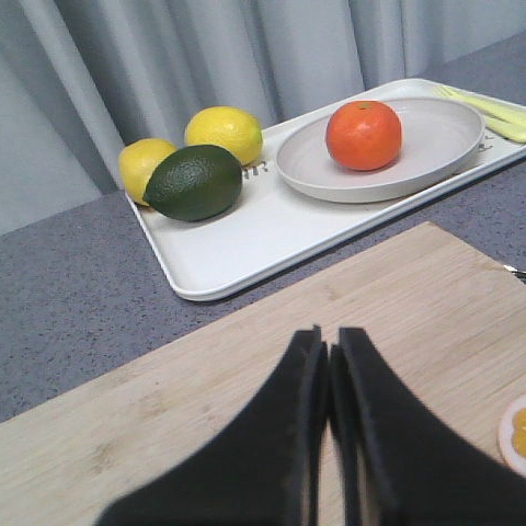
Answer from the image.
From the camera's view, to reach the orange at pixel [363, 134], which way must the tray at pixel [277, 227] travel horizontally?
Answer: right
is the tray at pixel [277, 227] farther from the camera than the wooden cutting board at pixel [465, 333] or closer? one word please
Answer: farther
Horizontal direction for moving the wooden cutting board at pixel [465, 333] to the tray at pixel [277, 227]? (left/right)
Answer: left
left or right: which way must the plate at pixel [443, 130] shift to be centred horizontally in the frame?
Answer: left
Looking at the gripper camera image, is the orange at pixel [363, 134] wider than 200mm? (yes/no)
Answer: no
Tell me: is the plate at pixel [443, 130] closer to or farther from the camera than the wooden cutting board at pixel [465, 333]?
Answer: farther
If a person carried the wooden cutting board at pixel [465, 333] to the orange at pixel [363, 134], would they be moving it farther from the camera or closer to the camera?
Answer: farther
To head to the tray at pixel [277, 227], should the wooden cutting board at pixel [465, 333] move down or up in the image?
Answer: up
